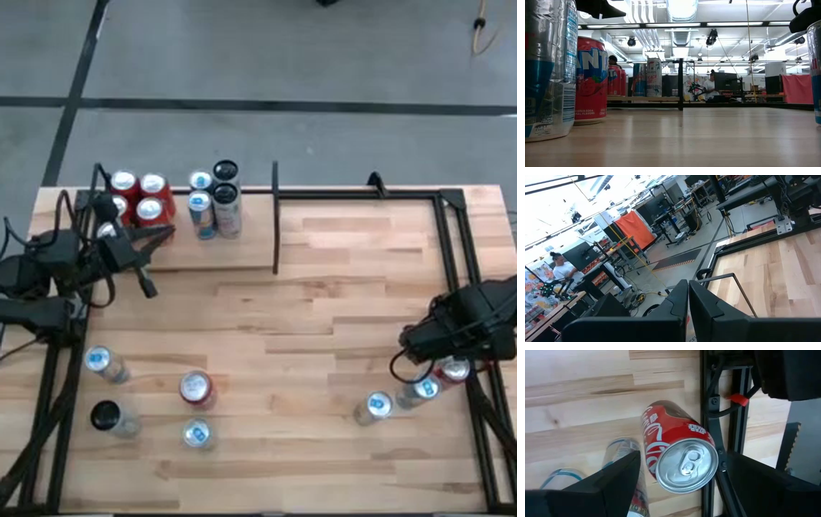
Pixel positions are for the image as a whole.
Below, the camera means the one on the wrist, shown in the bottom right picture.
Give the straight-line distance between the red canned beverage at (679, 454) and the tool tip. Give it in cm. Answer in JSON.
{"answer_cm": 1.0}

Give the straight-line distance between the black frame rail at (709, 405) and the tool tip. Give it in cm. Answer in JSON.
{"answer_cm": 12.7}

